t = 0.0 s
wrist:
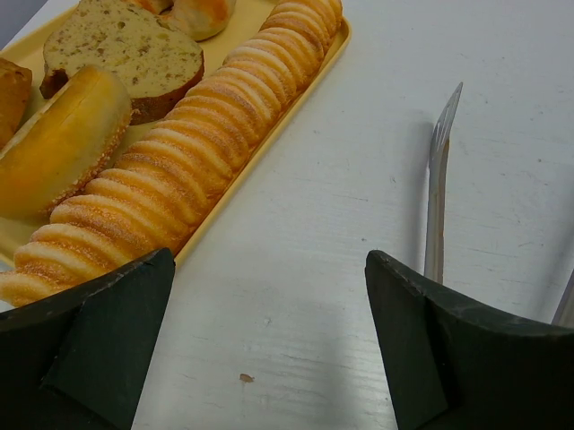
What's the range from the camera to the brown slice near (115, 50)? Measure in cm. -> About 24.6 cm
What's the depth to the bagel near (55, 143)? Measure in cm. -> About 16.2 cm
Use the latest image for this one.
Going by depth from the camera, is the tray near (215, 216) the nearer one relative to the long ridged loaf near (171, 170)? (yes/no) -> No
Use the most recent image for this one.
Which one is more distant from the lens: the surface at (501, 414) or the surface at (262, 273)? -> The surface at (262, 273)
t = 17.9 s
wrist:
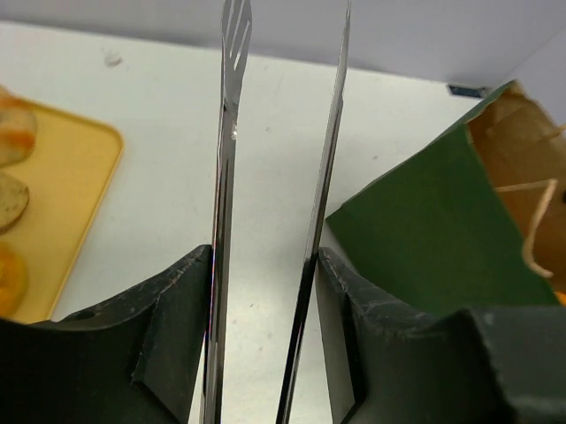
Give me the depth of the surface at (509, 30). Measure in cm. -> About 70.3 cm
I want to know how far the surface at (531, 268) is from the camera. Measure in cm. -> About 27.8 cm
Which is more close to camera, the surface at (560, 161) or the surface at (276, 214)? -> The surface at (560, 161)
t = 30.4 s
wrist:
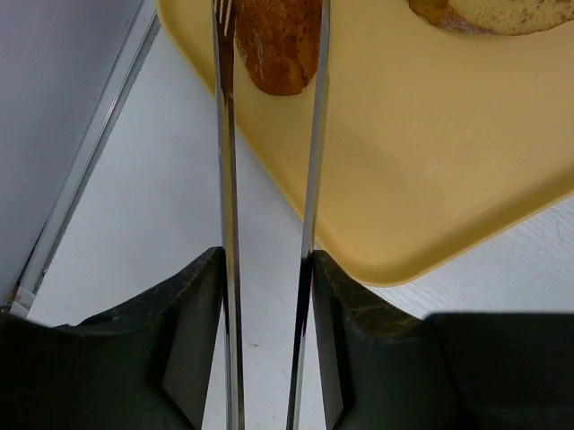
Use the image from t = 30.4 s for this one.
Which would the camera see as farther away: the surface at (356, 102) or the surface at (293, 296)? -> The surface at (293, 296)
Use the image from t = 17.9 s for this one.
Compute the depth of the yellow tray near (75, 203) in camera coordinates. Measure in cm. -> About 43.6 cm
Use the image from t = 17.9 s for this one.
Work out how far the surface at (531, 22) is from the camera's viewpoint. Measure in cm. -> About 69.5 cm
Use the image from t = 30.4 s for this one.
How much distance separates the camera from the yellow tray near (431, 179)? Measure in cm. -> About 19.5 cm
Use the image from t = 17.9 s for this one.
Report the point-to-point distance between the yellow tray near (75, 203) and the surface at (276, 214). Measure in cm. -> About 27.0 cm
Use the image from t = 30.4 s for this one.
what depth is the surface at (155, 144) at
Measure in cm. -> About 22.2 cm
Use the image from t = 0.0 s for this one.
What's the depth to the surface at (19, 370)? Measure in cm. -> About 6.5 cm
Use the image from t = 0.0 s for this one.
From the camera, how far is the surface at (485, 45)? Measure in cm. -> About 31.8 cm
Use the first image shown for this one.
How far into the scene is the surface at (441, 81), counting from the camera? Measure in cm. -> About 28.9 cm
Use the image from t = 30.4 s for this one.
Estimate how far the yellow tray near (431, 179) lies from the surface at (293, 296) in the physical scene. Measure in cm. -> About 11.1 cm
